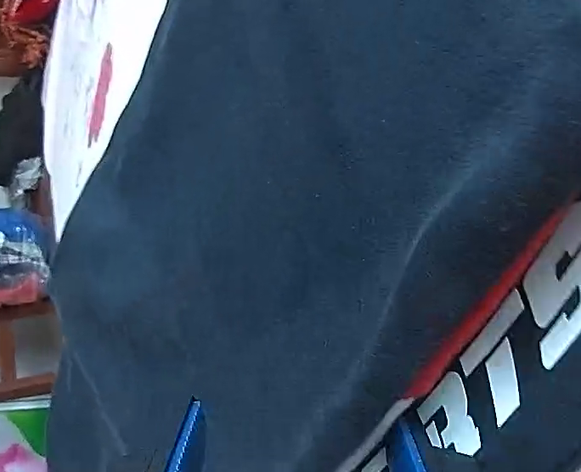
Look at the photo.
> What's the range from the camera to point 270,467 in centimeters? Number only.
14.8
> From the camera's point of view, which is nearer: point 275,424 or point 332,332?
point 332,332
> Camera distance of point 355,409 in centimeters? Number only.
11.3
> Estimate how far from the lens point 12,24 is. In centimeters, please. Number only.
117.6
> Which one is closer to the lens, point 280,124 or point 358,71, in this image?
point 358,71
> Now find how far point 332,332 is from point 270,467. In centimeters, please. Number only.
5.3
